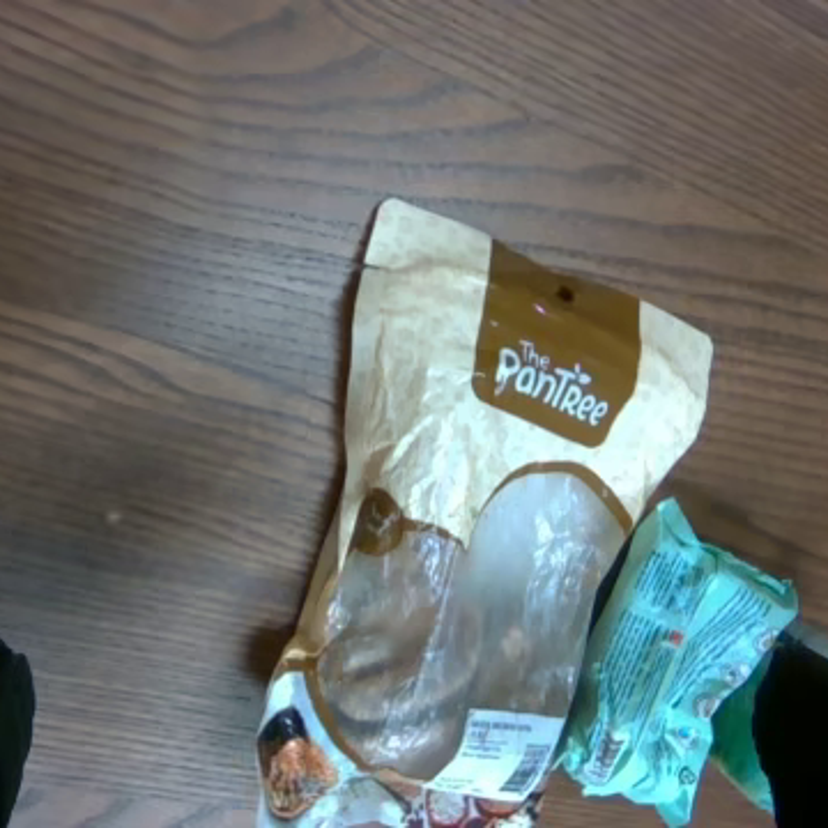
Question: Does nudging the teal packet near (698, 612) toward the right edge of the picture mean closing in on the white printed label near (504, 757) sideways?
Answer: no

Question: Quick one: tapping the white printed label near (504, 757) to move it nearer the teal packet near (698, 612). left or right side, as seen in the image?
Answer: left

